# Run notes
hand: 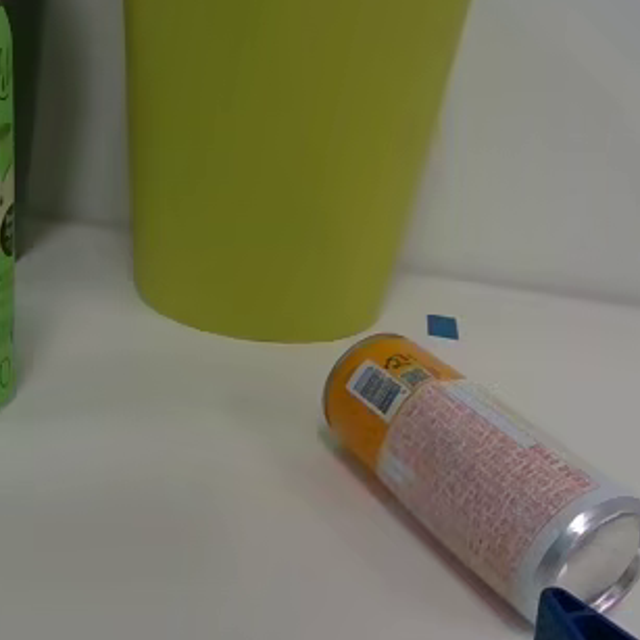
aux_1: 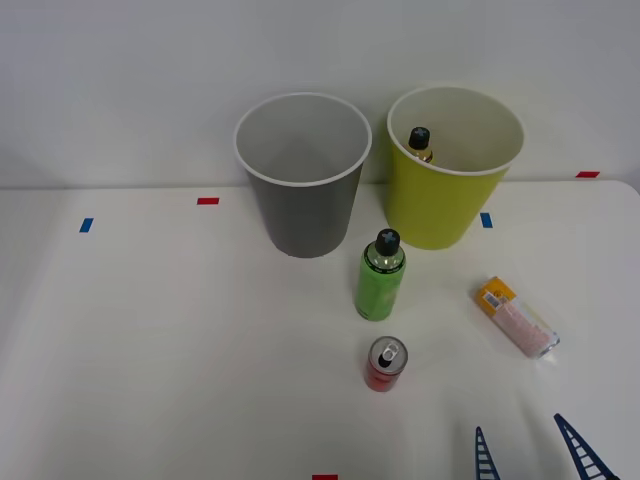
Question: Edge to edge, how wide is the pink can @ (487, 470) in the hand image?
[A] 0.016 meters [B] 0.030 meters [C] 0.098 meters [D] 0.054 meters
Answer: [D] 0.054 meters

